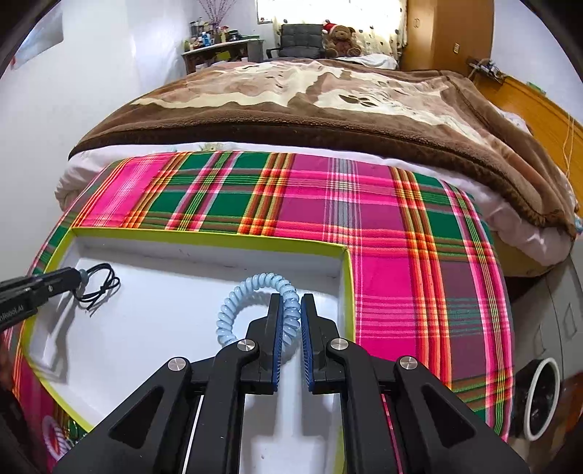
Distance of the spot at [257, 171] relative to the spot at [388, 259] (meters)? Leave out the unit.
0.158
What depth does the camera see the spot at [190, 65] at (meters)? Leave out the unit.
1.562
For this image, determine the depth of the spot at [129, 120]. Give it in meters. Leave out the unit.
0.459
